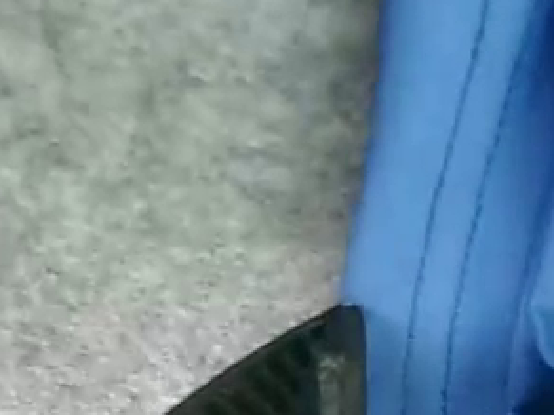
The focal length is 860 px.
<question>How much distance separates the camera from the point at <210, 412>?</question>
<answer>Looks like 0.106 m.</answer>
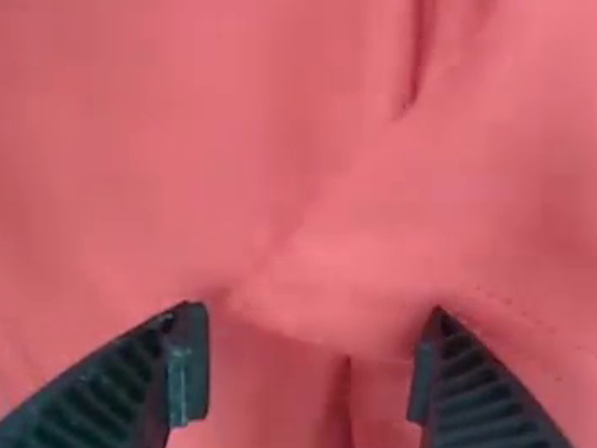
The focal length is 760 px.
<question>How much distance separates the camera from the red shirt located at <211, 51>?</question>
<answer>Looks like 0.121 m.</answer>
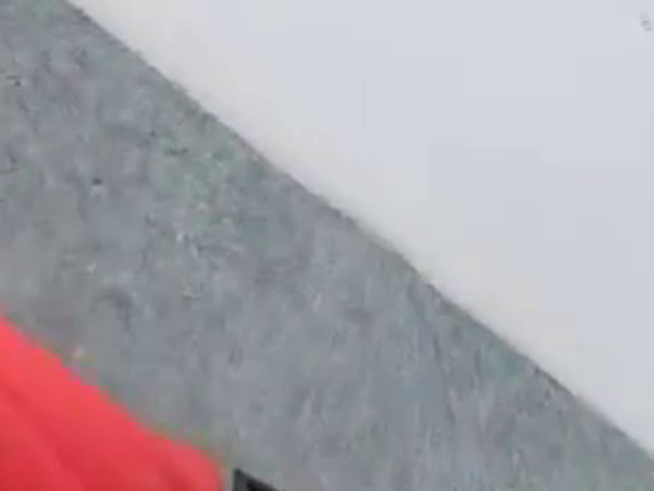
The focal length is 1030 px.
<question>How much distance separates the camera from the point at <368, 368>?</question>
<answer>Looks like 0.370 m.</answer>
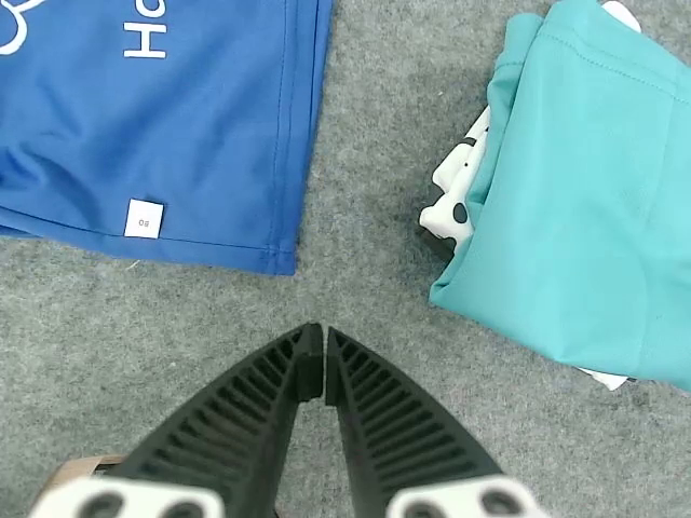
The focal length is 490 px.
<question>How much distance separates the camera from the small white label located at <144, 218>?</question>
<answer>Looks like 0.233 m.</answer>
